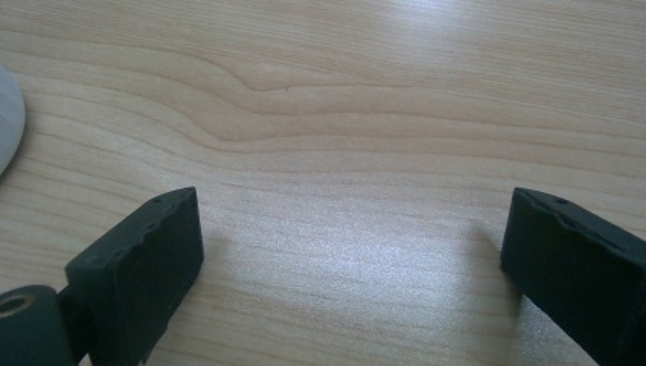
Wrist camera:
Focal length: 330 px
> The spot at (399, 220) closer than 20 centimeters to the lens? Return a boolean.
true
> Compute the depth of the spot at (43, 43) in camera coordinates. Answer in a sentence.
From the viewpoint of this photo, the spot at (43, 43) is 14.2 centimeters away.
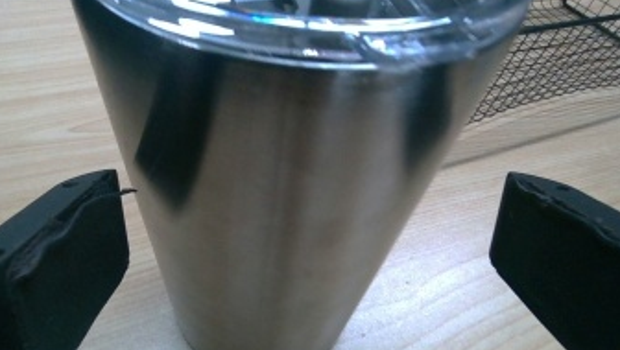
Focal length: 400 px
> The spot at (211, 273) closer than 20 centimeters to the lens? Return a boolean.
true
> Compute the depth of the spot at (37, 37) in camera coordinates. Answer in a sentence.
From the viewpoint of this photo, the spot at (37, 37) is 31.4 centimeters away.
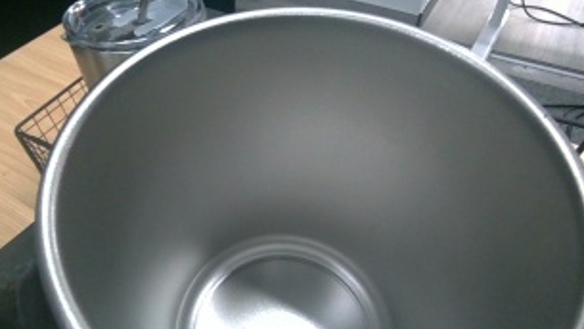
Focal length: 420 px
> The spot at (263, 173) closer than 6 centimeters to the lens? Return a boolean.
false
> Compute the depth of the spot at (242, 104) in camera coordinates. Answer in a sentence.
From the viewpoint of this photo, the spot at (242, 104) is 9.9 centimeters away.
